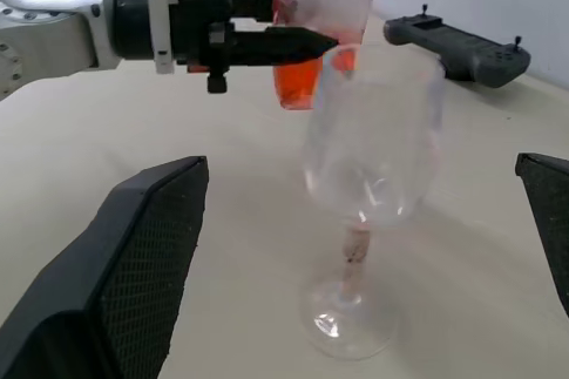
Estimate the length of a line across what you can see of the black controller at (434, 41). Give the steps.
Real size: about 21.2 cm
Opposite edges: (385, 25), (524, 71)
Size in the image = sqrt((524 - 385)^2 + (71 - 25)^2) = 146 px
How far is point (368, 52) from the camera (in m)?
0.239
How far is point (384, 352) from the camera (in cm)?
27.8
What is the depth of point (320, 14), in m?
0.305
